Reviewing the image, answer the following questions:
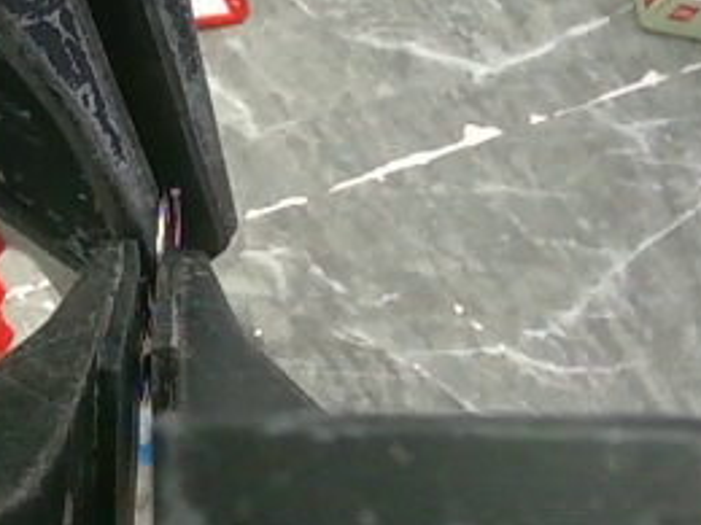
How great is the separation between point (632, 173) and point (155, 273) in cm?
44.6

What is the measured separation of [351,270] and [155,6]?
1.080 ft

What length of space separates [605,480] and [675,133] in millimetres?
558

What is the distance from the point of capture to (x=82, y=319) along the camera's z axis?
0.357 feet

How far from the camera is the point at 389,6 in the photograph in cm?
52.5

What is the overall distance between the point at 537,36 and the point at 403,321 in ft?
0.612

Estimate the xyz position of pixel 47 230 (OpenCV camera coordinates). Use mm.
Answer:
(-45, -5, 152)

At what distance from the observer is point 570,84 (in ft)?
1.807

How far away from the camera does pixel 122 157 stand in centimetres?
13.7

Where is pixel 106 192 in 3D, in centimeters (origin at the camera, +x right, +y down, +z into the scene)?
(-3.3, -0.9, 14.0)

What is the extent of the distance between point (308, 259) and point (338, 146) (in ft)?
0.195

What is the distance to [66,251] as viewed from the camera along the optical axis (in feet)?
0.507

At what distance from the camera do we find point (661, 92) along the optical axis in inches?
22.62

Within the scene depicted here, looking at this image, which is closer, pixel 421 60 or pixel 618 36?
pixel 421 60

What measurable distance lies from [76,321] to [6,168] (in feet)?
0.160

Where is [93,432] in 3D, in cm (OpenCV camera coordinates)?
(-2.0, 1.3, 8.4)

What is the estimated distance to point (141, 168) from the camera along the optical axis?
142 mm

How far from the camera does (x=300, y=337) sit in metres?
0.439

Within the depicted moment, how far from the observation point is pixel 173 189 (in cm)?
15.3
